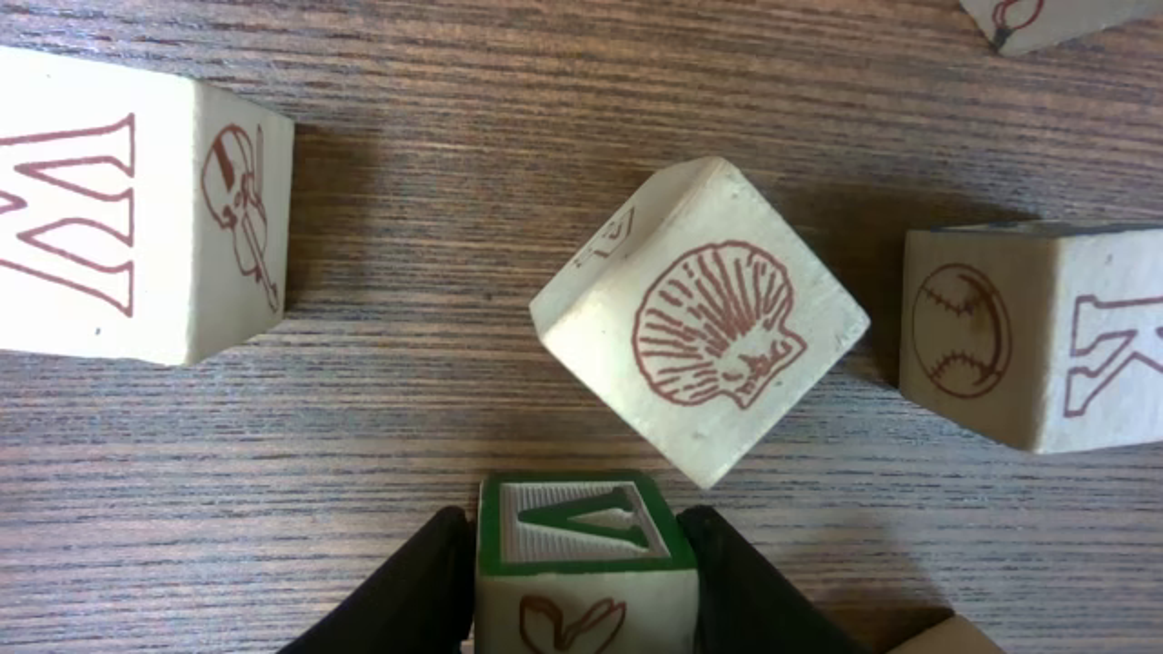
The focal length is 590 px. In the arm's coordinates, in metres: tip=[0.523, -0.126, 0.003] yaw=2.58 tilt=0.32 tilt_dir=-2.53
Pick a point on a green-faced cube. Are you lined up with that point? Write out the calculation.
Green-faced cube: pixel (587, 574)
Going straight down, the gripper lands at: (577, 537)
Gap right in the picture ≈ -0.001 m
Gap up in the picture ≈ 0.005 m (measured in the arm's xy plane; from this camera angle, the point appears below the landing spot)
Picture right, in the arm's axes = (cos(yaw), sin(yaw)) = (cos(2.58), sin(2.58)) = (-0.846, 0.533)
Picture up, in the arm's axes = (-sin(yaw), cos(yaw)) = (-0.533, -0.846)
Move = gap right * picture right + gap up * picture up = -0.001 * (-0.846, 0.533) + 0.005 * (-0.533, -0.846) = (-0.002, -0.005) m
Target = tip + move = (0.523, -0.126) + (-0.002, -0.005) = (0.521, -0.131) m
Distance to move = sqrt((-0.002)^2 + (-0.005)^2) = 0.005 m
Lined up (within 0.02 m)? 0.005 < 0.02, so yes
